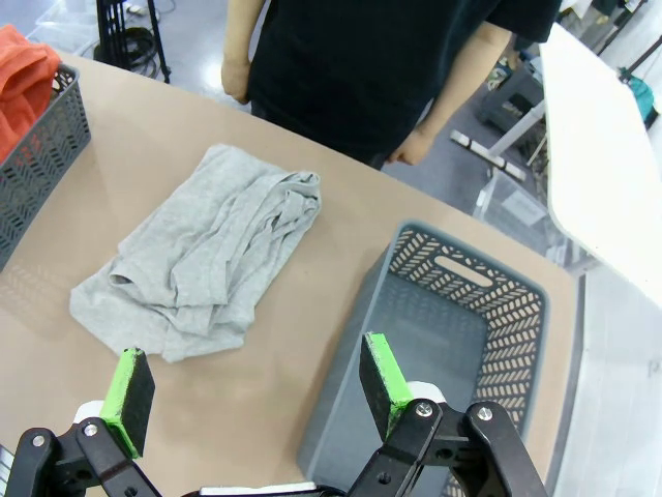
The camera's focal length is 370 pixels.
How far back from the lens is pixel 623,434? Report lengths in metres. 1.102
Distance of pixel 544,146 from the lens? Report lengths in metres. 2.048
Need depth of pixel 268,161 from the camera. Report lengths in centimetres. 53.4
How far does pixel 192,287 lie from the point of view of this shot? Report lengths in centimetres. 39.2
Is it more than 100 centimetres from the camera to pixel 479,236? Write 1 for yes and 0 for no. 0
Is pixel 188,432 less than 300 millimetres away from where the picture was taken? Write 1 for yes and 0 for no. 0
